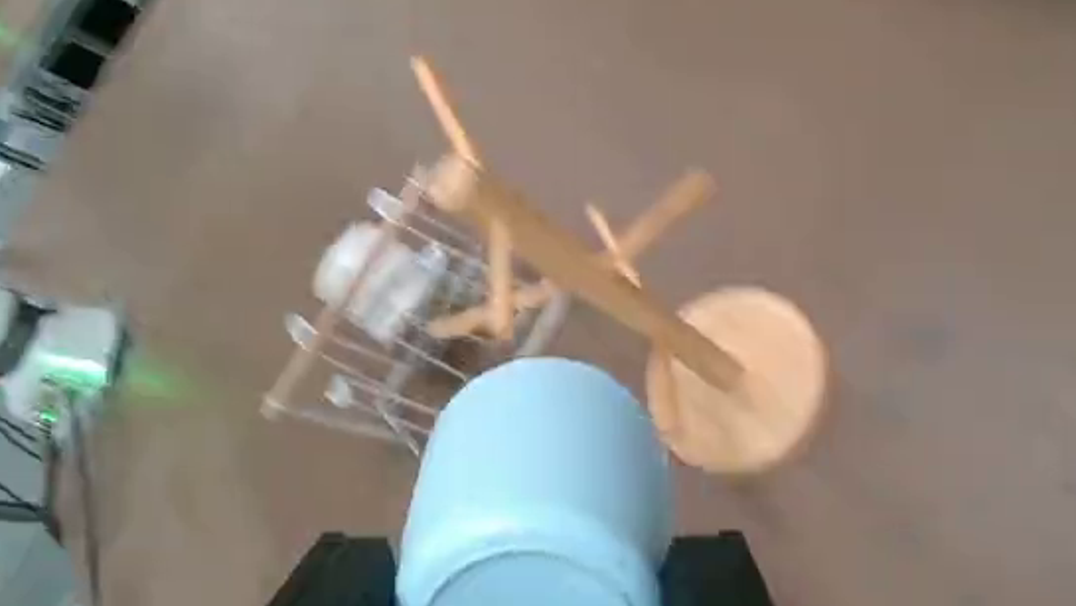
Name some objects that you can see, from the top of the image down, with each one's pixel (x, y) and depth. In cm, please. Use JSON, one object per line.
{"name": "white wire dish rack", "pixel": [374, 368], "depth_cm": 84.5}
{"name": "wooden mug tree", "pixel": [735, 379], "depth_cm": 59.1}

